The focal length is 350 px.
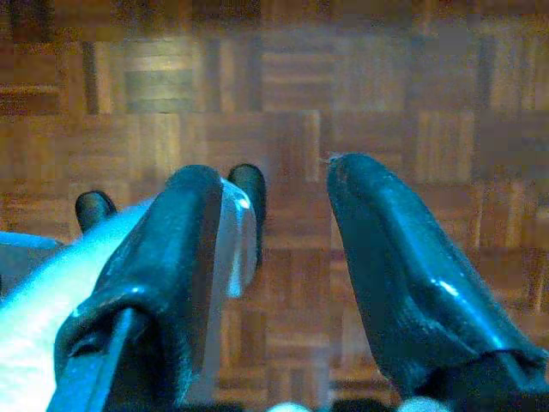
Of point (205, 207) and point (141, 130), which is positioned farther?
point (141, 130)

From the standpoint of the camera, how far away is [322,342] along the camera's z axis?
0.716 m

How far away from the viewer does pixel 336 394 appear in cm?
73.5

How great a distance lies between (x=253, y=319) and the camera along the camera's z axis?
71.2 cm

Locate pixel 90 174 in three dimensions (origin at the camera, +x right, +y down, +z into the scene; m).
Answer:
(-0.349, -0.050, 0.660)

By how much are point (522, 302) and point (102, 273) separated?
869 mm

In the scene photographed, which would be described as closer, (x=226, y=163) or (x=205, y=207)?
(x=205, y=207)

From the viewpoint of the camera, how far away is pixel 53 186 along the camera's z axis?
2.183 ft

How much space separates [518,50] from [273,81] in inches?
17.82

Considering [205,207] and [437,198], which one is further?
[437,198]

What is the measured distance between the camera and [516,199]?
669mm

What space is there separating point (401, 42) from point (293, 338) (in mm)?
611

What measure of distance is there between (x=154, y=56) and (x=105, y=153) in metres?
0.202

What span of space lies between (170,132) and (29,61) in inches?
11.15

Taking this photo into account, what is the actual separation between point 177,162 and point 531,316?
0.787 meters

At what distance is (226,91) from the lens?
2.084ft

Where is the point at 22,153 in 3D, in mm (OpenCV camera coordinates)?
(-476, -90, 657)

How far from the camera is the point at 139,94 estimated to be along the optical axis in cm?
63.8

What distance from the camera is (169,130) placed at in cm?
64.6

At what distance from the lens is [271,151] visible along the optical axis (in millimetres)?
651

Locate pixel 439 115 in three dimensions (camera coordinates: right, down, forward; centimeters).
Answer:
(31.4, -16.0, 64.4)
